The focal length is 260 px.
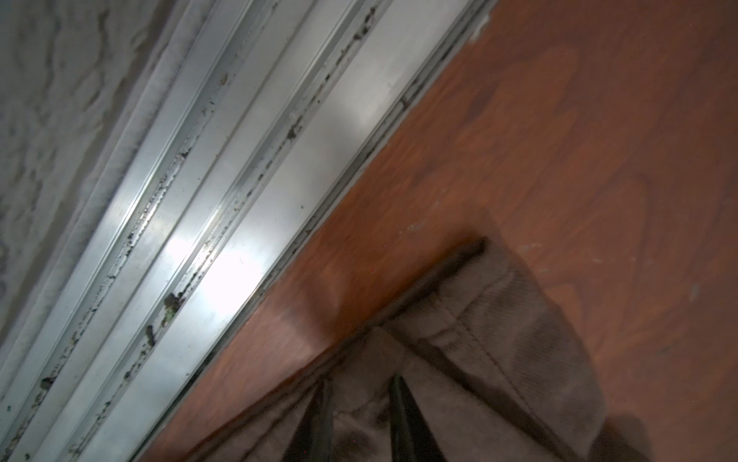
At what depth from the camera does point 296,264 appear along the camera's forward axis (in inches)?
3.68

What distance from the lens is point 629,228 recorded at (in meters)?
0.096

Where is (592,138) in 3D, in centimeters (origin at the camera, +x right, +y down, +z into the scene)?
(7.7, -3.1, 8.6)

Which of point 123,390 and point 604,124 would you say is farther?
point 123,390

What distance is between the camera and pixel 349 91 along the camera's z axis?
9.2 centimetres

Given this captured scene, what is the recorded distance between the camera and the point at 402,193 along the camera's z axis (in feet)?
0.289

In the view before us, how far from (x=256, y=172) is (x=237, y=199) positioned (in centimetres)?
1.3

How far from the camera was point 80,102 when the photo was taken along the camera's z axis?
8.8cm

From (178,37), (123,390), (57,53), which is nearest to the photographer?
(57,53)

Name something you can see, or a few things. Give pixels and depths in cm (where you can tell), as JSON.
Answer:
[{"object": "trousers", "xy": [499, 340]}, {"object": "aluminium side rail", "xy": [239, 180], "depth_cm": 10.4}]

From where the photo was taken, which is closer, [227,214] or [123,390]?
[227,214]

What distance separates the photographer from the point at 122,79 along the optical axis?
9.4 cm

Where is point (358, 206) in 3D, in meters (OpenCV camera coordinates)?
(-0.001, -0.010, 0.089)

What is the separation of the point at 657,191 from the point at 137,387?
0.759 ft

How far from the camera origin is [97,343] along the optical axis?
0.127 m

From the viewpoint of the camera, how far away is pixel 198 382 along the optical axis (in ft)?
0.353

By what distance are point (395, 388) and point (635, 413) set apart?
12.8 cm

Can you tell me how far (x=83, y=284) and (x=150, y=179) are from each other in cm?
6.2
